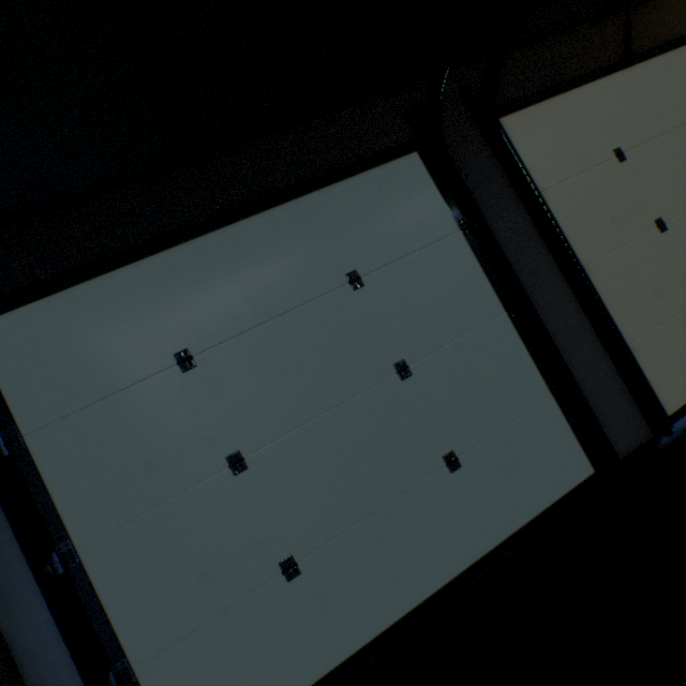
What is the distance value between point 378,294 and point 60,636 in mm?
1967

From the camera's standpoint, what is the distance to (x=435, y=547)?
5.38 ft

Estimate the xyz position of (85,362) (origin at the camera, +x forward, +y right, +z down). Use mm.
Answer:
(1490, -1120, 86)

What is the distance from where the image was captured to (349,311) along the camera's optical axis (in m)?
1.73

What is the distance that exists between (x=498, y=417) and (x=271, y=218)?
1558mm

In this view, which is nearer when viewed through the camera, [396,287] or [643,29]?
[396,287]

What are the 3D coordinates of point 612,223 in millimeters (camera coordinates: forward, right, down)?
(2111, 1659, -736)

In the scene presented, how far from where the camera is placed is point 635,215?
7.06 feet

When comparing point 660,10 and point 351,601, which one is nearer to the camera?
point 351,601

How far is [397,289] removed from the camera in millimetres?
1797

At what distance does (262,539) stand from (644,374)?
7.45 feet

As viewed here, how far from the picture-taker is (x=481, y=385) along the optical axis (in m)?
1.80

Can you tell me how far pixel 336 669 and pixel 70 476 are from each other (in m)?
1.40

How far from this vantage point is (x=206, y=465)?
1516 millimetres

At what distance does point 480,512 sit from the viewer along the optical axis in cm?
170

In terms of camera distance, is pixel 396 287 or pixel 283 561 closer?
pixel 283 561

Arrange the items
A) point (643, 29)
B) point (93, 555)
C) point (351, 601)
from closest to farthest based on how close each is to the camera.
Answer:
point (93, 555)
point (351, 601)
point (643, 29)

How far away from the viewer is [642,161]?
223 cm

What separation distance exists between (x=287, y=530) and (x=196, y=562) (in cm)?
39

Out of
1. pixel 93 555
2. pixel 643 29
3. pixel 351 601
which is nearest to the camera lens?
pixel 93 555

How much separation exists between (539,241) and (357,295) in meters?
1.18

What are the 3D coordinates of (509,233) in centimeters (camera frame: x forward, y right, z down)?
(200, 97, -64)

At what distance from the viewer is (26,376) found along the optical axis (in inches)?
56.8
